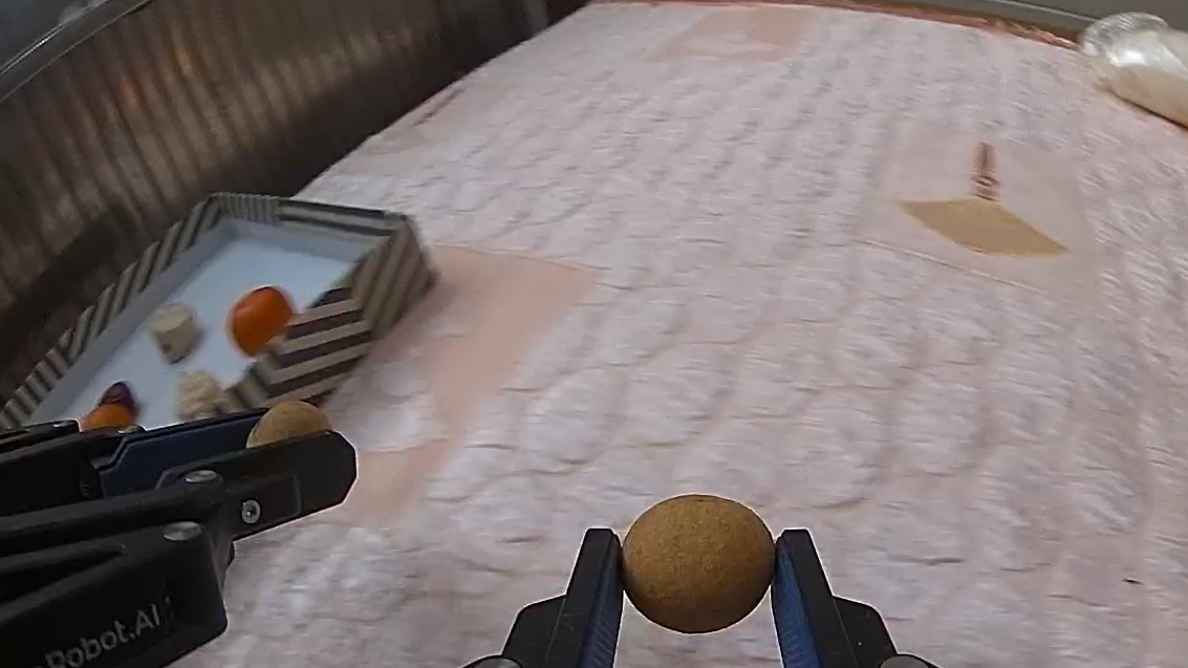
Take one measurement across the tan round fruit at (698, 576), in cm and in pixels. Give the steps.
Physical size: about 2.5 cm
Edge pixels: (698, 494), (698, 632)
Size in the image = 632 - 494 = 138 px
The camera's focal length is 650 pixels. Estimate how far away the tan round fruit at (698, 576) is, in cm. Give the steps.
Distance from the camera = focal length * physical size / size in the image = 650 * 2.5 / 138 = 11.8 cm
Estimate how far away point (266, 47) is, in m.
0.432
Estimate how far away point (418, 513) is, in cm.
19.0
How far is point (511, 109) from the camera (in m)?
0.410
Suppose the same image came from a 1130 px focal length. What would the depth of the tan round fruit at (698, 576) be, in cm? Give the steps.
Distance from the camera = focal length * physical size / size in the image = 1130 * 2.5 / 138 = 20.5 cm
